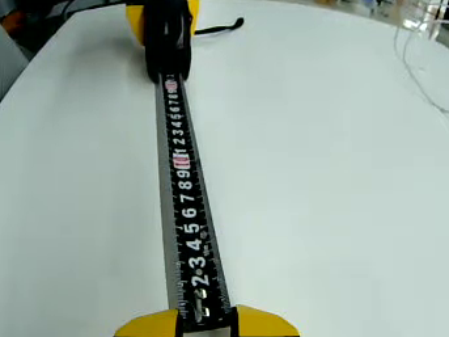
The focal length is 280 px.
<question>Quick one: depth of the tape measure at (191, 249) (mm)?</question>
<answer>139 millimetres</answer>
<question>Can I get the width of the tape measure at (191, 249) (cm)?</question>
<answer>2.7 centimetres</answer>
